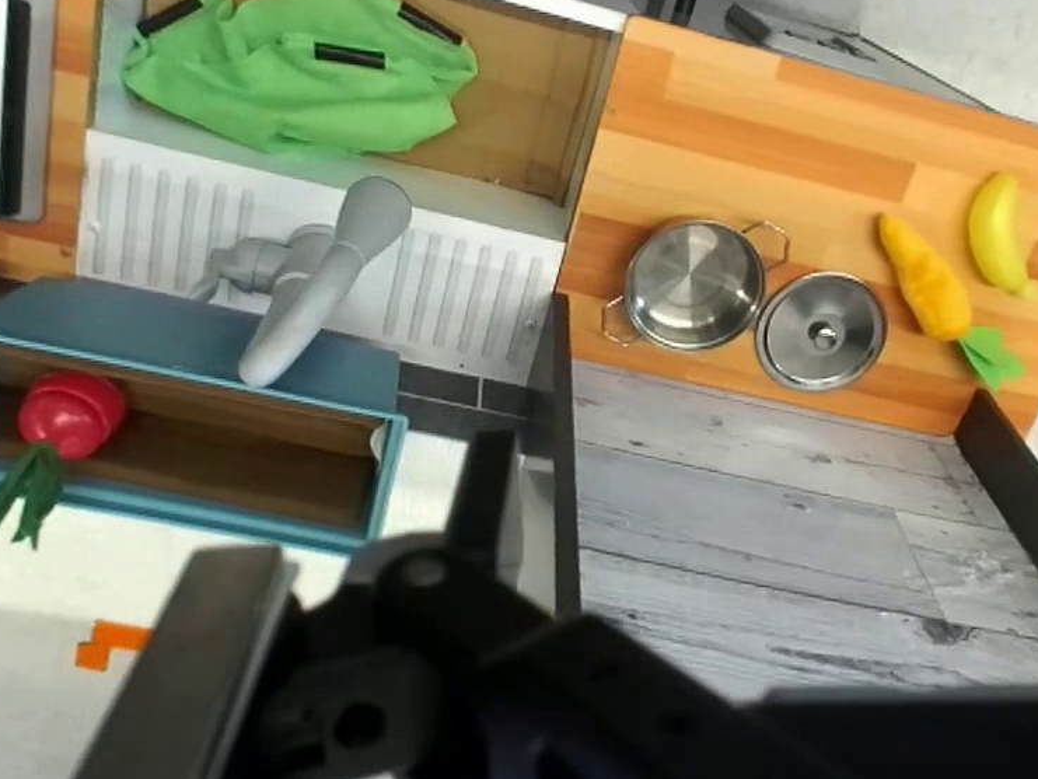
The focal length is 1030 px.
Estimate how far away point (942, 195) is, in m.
0.731
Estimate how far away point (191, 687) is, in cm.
8.7
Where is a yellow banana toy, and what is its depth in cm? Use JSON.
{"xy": [998, 234], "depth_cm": 74.3}
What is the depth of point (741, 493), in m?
0.677
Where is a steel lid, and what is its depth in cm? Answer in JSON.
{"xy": [820, 329], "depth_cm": 77.9}
